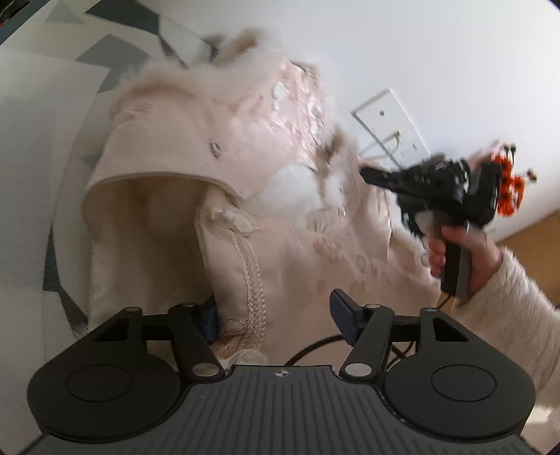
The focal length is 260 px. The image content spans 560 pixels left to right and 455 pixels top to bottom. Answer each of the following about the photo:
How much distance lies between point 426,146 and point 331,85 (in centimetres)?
34.6

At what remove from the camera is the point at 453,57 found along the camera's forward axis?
0.345m

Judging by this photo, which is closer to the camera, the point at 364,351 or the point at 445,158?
the point at 364,351

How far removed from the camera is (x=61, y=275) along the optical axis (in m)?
0.099

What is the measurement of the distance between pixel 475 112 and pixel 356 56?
15.49 inches

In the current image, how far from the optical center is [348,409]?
0.147 ft

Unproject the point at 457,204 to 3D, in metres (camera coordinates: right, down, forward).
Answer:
(0.227, -0.035, 0.277)

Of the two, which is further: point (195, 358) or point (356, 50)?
point (356, 50)

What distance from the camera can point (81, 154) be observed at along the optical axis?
130mm

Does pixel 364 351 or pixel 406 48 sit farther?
pixel 406 48

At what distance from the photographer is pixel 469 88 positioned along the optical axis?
41.3cm

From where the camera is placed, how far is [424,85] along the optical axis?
1.375 feet

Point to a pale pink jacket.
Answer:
(217, 147)

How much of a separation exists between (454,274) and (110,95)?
456 mm

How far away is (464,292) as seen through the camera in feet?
0.991

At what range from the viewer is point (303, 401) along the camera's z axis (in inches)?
1.89

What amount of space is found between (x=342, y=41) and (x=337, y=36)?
0.044 feet

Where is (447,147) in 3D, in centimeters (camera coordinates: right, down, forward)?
(47.2, -23.8, 60.3)
